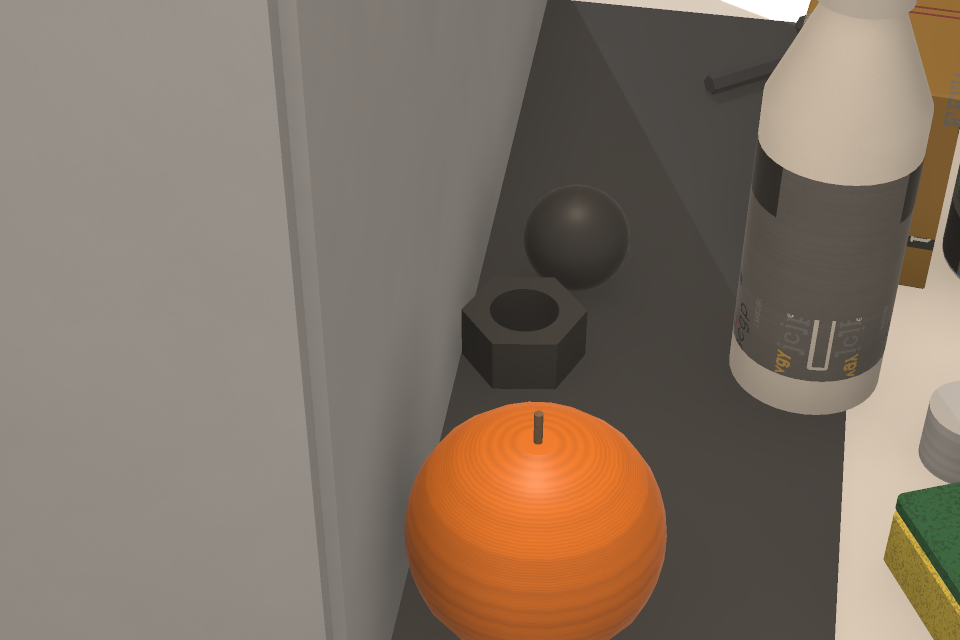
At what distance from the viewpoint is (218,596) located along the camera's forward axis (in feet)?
1.224

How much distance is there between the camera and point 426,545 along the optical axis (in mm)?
423

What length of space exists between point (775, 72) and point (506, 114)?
17.4 centimetres

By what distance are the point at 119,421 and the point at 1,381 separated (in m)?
0.027

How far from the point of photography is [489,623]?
0.418 metres

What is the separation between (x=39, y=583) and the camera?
0.380 meters

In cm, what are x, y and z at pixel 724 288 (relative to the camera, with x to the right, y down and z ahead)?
(9.3, -1.2, 59.2)

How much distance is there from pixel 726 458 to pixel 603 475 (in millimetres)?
111

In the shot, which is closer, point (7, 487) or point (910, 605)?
point (7, 487)

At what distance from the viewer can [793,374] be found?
1.728 feet

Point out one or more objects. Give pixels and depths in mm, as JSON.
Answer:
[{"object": "nut", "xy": [520, 350], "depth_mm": 535}]

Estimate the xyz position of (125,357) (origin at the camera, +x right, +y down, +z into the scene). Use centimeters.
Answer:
(-7.5, 0.8, 33.0)

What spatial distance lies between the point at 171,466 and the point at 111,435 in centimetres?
1.5

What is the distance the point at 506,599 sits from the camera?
412 millimetres

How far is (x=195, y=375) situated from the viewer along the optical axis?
330mm

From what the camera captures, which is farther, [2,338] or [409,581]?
[409,581]

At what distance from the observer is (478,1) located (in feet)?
1.717

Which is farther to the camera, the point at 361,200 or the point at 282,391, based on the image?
the point at 361,200
